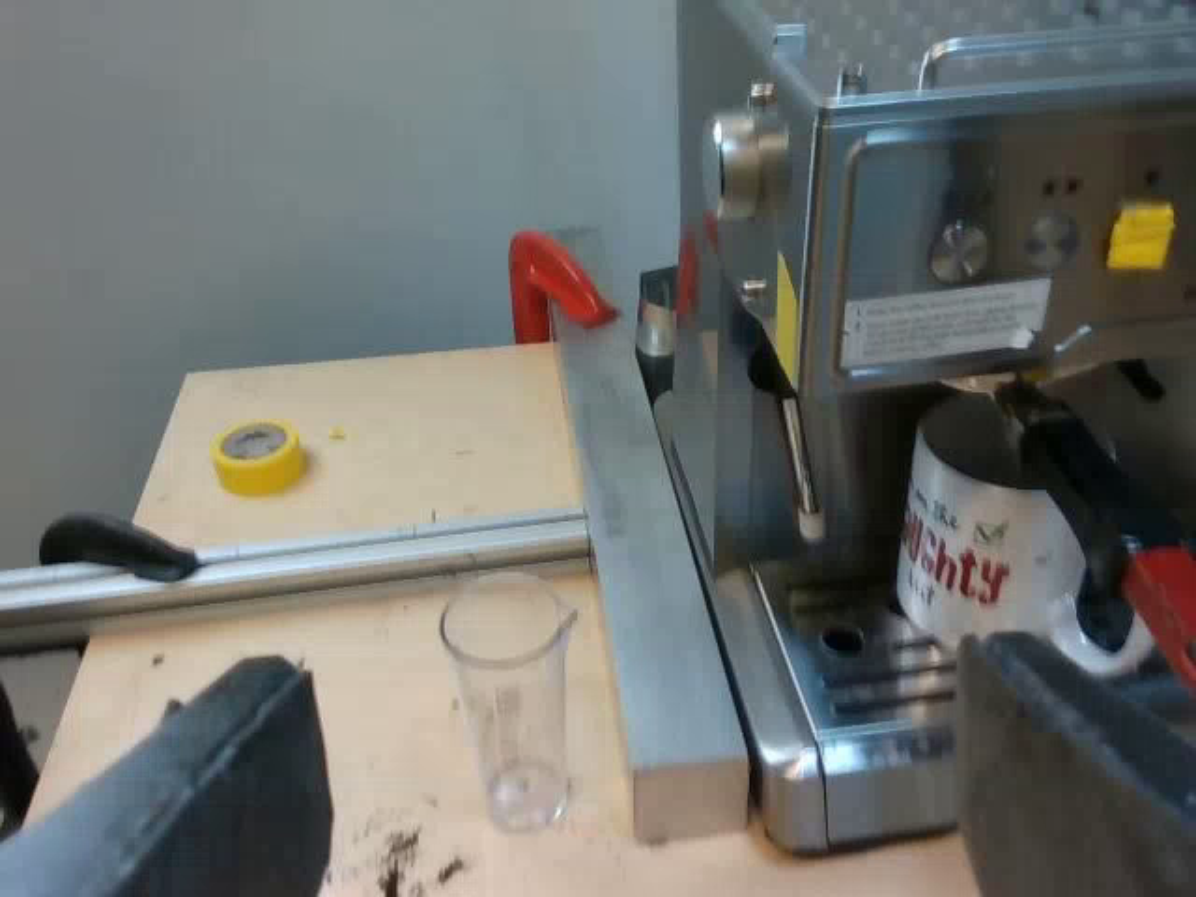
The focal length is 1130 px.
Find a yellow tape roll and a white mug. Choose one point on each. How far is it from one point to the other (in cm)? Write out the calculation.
Yellow tape roll: pixel (258, 458), depth ≈ 72.4 cm
White mug: pixel (991, 561), depth ≈ 48.5 cm
Offset in the image plane ≈ 38.9 cm
Depth offset = 72.4 − 48.5 = 23.9 cm
Total distance = √(offset in the image plane² + depth offset²) = √(38.9² + 23.9²) = 45.7 cm
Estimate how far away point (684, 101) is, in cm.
52.8
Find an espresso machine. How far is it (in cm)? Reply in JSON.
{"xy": [940, 195], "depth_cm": 35.2}
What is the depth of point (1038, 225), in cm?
36.5
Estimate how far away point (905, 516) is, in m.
0.526
